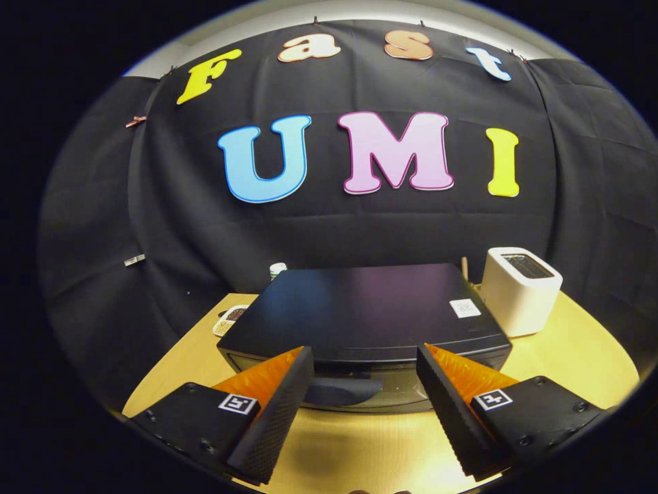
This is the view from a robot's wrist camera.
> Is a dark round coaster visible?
no
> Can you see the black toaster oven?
yes
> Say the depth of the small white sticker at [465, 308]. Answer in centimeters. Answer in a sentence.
It's roughly 21.8cm from the lens.
